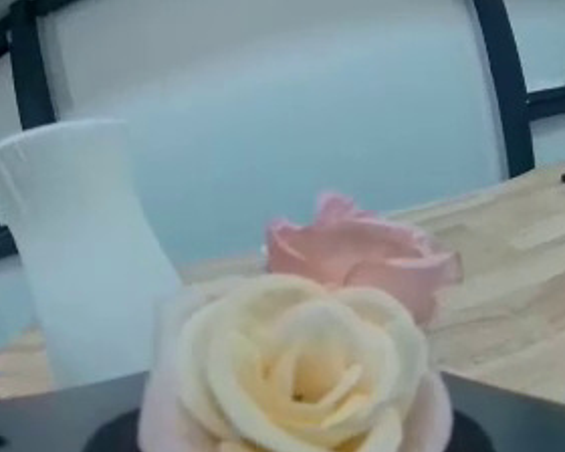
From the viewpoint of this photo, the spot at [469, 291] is 32.4 centimeters away.
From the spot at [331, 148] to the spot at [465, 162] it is 51.7 centimeters.
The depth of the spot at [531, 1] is 83.5 centimeters.
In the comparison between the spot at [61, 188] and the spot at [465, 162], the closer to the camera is the spot at [61, 188].
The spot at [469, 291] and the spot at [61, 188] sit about 39.0 centimeters from each other.
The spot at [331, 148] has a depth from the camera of 101.0 centimeters.
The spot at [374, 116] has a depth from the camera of 98.1 centimeters.
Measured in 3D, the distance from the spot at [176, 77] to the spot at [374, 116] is 69.6 centimeters.
